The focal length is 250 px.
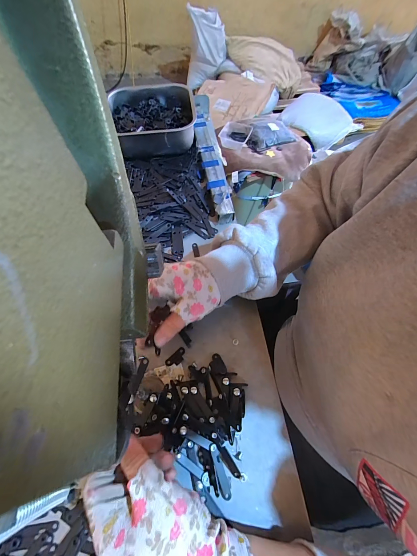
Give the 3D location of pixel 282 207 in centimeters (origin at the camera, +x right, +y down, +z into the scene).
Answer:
(9.7, -9.2, 32.4)

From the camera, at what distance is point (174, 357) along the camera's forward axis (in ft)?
1.066

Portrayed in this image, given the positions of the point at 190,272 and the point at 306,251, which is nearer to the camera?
the point at 190,272

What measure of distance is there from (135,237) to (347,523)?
540mm

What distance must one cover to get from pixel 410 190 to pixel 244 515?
33.5 cm

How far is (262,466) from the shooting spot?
0.267m

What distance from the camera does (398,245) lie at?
224 millimetres

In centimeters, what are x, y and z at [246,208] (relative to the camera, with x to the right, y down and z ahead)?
(16.9, -30.4, 109.9)

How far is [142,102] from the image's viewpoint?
542 mm

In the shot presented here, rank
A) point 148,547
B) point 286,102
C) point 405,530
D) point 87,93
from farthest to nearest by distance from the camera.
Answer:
1. point 286,102
2. point 405,530
3. point 148,547
4. point 87,93

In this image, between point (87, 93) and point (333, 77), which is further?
point (333, 77)

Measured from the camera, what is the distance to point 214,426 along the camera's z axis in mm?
277

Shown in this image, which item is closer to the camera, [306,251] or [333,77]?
[306,251]

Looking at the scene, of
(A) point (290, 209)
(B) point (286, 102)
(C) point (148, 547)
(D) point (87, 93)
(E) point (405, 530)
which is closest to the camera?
(D) point (87, 93)

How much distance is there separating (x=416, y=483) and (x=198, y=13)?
2516 mm

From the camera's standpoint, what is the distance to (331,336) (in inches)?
10.63

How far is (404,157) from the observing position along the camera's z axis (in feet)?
0.709

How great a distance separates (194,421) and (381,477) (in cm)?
17.7

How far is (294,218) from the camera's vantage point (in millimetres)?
322

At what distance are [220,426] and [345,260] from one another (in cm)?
23.0

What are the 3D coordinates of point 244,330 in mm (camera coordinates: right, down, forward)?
(49, 72, 341)

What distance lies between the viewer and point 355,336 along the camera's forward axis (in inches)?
9.23

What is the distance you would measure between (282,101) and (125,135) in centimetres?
186.5
